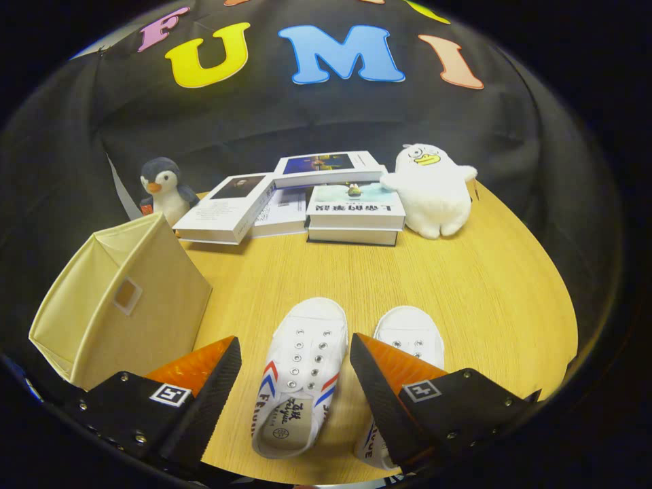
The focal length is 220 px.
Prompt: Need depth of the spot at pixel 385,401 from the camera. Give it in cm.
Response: 7.7

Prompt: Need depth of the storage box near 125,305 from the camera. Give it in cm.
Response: 14.7

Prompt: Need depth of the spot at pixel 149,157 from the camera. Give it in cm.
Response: 63.6

